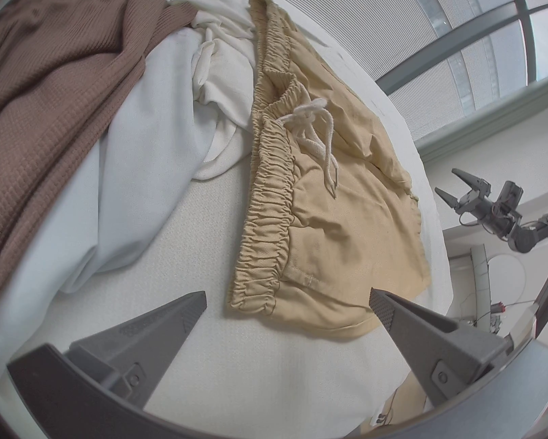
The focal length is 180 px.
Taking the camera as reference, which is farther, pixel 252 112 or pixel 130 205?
pixel 252 112

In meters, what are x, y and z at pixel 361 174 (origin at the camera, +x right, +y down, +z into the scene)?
(0.130, -0.066, 0.239)

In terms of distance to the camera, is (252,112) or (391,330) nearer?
(391,330)

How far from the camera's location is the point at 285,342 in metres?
0.115

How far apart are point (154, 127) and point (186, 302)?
0.096 m

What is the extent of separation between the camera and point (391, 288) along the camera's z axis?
0.745 ft

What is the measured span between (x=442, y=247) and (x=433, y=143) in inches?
49.76

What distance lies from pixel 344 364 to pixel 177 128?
0.244m

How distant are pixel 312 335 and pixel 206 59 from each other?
233mm

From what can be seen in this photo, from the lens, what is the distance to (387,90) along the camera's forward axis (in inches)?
37.61

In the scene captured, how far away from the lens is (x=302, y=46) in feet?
0.437

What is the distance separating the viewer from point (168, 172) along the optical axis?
0.090 m

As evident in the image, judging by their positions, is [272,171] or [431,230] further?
[431,230]

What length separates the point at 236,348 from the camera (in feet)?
0.318

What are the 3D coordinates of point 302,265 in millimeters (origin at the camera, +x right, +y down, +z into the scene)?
(19, 31, 115)

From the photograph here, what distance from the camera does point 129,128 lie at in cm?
7.1

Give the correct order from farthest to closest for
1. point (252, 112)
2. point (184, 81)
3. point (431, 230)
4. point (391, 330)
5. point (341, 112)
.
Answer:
point (431, 230), point (341, 112), point (252, 112), point (184, 81), point (391, 330)

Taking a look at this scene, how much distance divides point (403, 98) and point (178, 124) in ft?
5.543

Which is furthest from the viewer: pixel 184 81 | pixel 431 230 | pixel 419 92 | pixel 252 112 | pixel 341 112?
pixel 419 92

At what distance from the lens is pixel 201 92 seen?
101mm

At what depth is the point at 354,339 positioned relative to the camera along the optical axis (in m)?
0.156

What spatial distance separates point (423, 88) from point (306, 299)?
173.2cm

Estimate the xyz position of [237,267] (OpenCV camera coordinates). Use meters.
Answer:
(-0.021, 0.028, 0.101)
